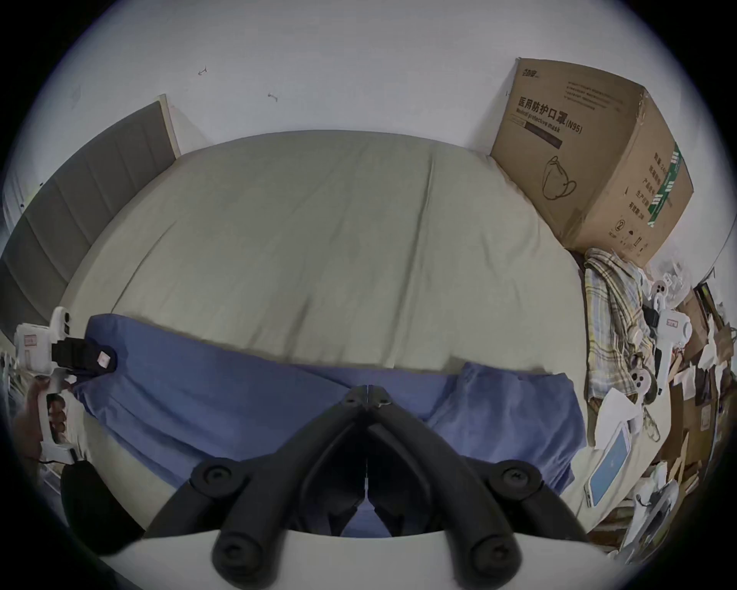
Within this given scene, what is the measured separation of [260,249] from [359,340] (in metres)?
0.20

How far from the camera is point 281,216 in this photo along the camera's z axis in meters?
0.34

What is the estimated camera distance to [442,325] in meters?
0.24

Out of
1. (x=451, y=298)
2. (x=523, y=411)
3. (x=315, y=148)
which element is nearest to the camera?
(x=523, y=411)

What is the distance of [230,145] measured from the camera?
63.1 centimetres

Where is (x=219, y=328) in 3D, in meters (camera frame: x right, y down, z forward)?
(-0.177, 0.039, 0.218)

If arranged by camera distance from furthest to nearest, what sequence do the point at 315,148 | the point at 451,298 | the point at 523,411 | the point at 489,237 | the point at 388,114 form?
1. the point at 388,114
2. the point at 315,148
3. the point at 489,237
4. the point at 451,298
5. the point at 523,411

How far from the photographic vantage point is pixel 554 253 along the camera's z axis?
35.9 centimetres

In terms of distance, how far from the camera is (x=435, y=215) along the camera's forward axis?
369 mm

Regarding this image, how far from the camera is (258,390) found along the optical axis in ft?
0.59

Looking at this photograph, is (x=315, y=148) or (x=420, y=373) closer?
(x=420, y=373)

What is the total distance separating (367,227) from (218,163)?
61.0 centimetres

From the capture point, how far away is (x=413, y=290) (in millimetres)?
268

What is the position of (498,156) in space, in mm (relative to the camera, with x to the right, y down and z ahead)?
(530, -570, 670)

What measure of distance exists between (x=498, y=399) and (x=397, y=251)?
0.753 ft

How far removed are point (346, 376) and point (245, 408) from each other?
0.348 feet

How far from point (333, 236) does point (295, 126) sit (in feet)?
2.48

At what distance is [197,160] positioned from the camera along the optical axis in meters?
0.57

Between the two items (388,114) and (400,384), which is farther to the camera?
(388,114)

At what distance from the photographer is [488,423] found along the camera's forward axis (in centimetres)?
17.5

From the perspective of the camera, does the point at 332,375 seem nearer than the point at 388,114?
Yes

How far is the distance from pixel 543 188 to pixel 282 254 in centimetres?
69.8

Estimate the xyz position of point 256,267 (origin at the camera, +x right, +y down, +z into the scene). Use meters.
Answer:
(-0.155, -0.039, 0.272)
